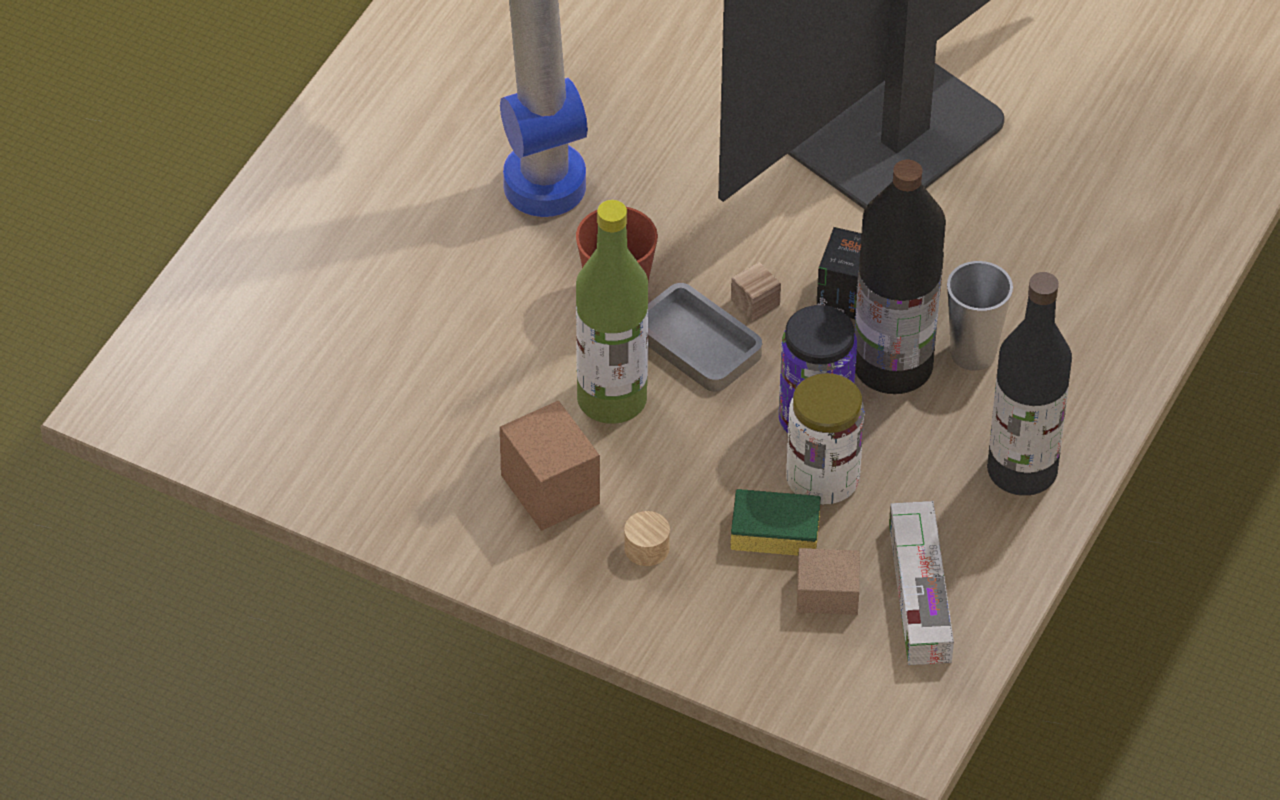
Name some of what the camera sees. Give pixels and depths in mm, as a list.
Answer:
- monitor [845,92]: 4886 mm

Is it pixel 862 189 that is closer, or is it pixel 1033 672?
pixel 862 189

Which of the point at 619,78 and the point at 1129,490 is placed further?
the point at 1129,490

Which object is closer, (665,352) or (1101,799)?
(665,352)

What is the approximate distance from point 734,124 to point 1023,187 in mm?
415

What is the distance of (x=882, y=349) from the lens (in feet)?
15.545

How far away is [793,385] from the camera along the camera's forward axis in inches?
184.27

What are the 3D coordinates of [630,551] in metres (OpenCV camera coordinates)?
(-0.010, 0.159, 4.634)

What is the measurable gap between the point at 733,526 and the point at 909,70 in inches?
23.77

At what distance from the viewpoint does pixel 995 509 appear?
15.392 feet

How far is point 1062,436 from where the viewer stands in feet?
15.326

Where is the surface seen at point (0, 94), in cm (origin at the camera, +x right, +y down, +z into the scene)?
(-87.9, -42.0, 608.3)

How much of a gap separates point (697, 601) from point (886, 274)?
39.7 cm

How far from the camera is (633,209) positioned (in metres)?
4.827

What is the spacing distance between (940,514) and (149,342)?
0.886 meters

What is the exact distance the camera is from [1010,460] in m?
4.665

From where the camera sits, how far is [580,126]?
4.872m

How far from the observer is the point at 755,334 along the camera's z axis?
15.805 feet
